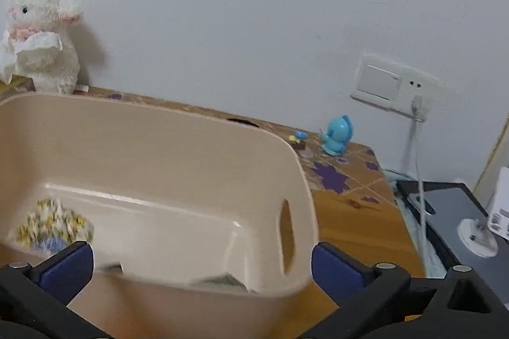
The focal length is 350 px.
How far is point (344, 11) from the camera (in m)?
0.532
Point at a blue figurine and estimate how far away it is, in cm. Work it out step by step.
Position in the image: (338, 134)
Opposite edges: (327, 153), (347, 115)
Size in pixels = √((347 - 327)² + (153 - 115)²) = 43 px
Actual size ≈ 7.4 cm
Depth = focal length · actual size / size in pixels = 350 · 7.4 / 43 = 60.2 cm
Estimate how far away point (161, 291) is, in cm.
17.6
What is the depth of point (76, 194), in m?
0.387
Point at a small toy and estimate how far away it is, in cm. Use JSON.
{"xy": [35, 36], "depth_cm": 49.8}
